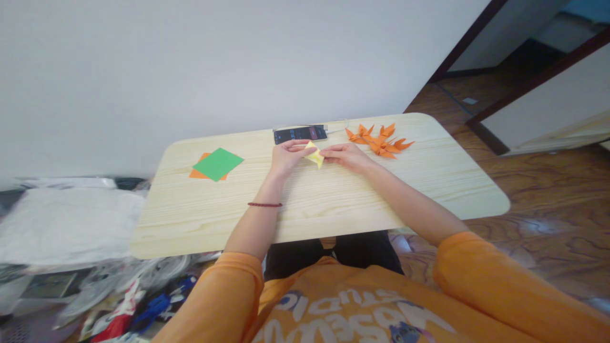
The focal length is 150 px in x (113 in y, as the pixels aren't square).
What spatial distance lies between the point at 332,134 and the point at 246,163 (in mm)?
257

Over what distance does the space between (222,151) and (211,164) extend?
0.184 feet

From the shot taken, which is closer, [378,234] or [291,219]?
[291,219]

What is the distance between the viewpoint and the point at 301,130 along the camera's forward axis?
433 mm

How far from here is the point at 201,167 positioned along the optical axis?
396 millimetres

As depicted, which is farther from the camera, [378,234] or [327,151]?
[378,234]

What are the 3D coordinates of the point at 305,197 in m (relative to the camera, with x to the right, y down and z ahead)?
(-0.005, 0.072, 0.337)

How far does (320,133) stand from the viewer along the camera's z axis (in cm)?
42.4

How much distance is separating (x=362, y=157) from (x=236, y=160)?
1.035ft

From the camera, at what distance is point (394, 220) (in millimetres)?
303

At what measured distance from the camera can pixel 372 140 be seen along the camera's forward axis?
15.51 inches

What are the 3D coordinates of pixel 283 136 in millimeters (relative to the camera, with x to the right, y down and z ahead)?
(-68, -137, 427)

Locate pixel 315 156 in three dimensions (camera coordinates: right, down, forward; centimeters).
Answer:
(1.6, -5.0, 33.5)

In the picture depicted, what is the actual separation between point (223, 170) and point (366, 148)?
1.229ft

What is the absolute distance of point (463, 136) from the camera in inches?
51.82

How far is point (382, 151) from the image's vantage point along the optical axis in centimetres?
37.8

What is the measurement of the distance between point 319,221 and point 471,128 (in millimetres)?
1845

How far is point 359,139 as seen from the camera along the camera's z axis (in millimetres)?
408

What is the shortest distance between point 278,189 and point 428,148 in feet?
1.31

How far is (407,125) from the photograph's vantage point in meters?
0.44
